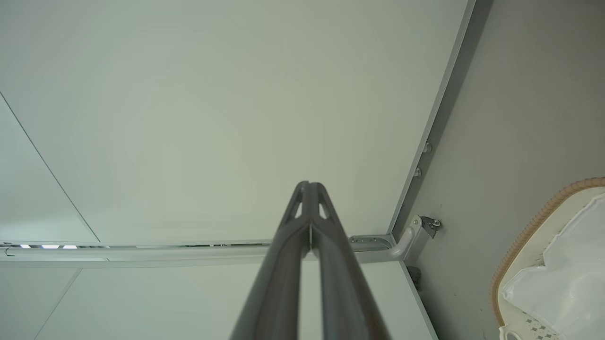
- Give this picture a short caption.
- Gripper facing pale panels beside a lined container
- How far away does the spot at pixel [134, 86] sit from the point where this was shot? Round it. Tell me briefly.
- Measured from the camera, the spot at pixel [134, 86] is 54 cm away.
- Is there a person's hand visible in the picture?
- No, there isn't.
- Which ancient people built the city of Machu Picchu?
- Machu Picchu was built by the Inca in the 15th century.
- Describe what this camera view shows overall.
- A grey two-fingered gripper points into the view in front of large pale panels with metal edging and a light-coloured bar. To the right is a plain grey surface, with part of a light container that has a tan rim and a white lining or bag inside.
